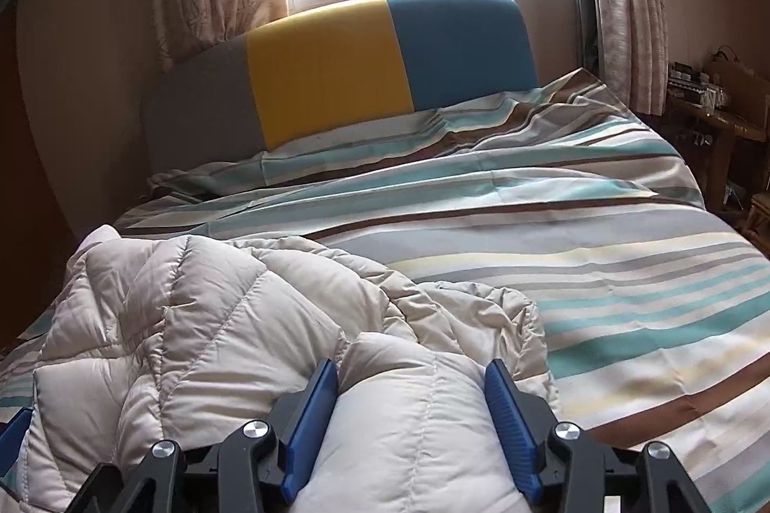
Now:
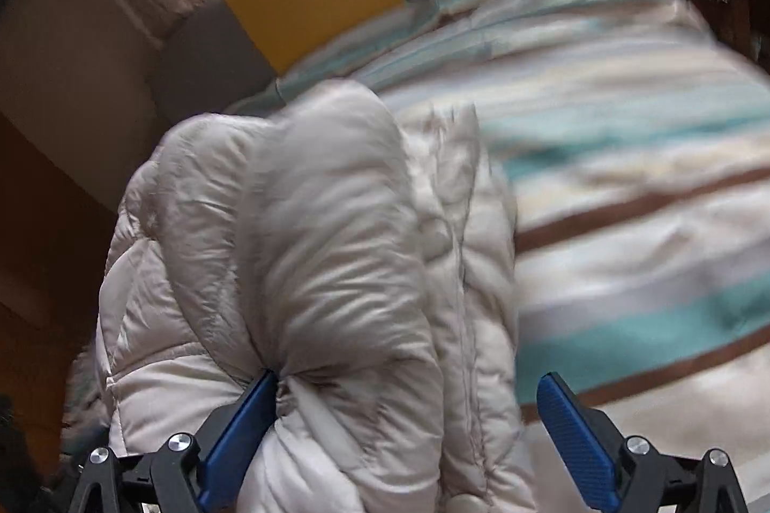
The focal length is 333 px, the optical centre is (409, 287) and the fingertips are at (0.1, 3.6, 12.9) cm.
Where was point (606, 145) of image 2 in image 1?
[641, 350]
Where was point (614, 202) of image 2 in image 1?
[651, 412]
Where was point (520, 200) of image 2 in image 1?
[562, 405]
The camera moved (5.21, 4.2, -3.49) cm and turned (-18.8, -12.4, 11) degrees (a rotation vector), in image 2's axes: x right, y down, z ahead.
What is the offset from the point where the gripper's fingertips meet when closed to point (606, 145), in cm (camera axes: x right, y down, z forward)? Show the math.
Match in image 1: (641, 350)
Lens distortion: too large to triangulate
Estimated depth ≈ 16.1 cm
Right of the camera ≈ 11.9 cm
Down from the camera ≈ -8.6 cm
From the fingertips = (right, down, depth) − fingertips = (11.9, -8.6, 16.1) − (0.1, 3.6, 12.9) = (11.8, -12.2, 3.2) cm
Would the fingertips close on that exact spot? no
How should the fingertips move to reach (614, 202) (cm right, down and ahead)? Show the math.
Match in image 1: (651, 412)
Lens distortion: too large to triangulate
Estimated depth ≈ 14.5 cm
Right of the camera ≈ 10.7 cm
Down from the camera ≈ -4.4 cm
From the fingertips = (right, down, depth) − fingertips = (10.7, -4.4, 14.5) − (0.1, 3.6, 12.9) = (10.6, -8.0, 1.6) cm
Would the fingertips close on that exact spot? no
